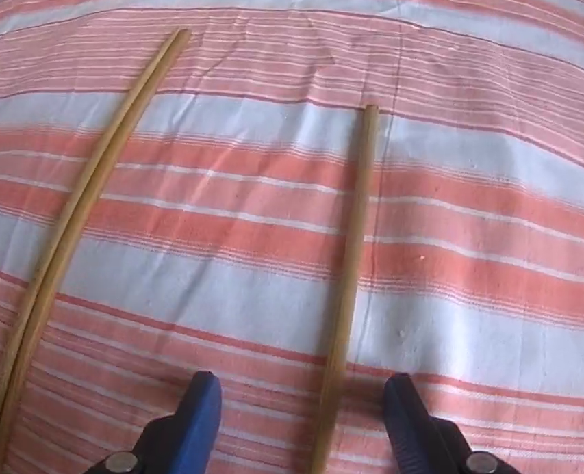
From the viewpoint, pixel (310, 63) is farther than pixel (378, 297) by approximately 6 centimeters.
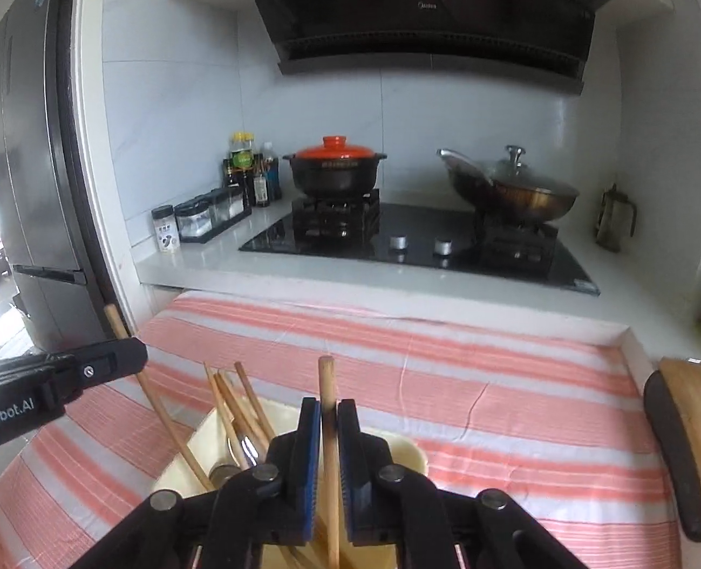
From the viewpoint, pixel (370, 257) is farther than pixel (204, 357) by approximately 18 centimeters.
